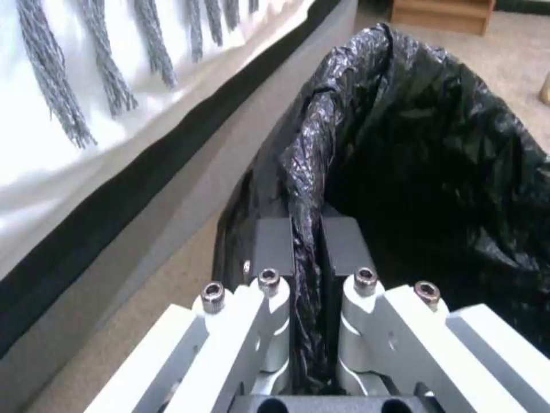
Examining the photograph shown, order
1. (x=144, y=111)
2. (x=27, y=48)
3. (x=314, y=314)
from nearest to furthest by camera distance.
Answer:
1. (x=314, y=314)
2. (x=27, y=48)
3. (x=144, y=111)

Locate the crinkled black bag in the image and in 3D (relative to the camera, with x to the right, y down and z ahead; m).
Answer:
(436, 149), at (0.106, -0.030, 0.187)

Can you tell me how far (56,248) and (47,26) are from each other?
0.183 m

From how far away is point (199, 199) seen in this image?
0.571 m

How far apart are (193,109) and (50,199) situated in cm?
21.6

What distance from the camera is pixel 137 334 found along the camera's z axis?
47.1 centimetres

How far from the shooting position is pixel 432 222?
0.214 meters

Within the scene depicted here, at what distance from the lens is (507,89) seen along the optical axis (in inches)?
37.09

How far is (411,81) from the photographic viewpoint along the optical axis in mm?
160

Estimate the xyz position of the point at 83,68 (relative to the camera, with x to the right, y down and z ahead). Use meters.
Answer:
(-0.148, -0.081, 0.215)

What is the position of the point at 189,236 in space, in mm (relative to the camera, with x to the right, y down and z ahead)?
(-182, 43, 586)

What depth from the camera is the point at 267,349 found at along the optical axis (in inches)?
3.51

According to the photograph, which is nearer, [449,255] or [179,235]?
[449,255]

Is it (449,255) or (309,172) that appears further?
(449,255)

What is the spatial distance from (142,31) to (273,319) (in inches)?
9.69

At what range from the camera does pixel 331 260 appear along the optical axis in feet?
0.331

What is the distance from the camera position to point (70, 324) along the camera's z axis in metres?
0.421

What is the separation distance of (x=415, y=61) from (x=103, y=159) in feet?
0.840
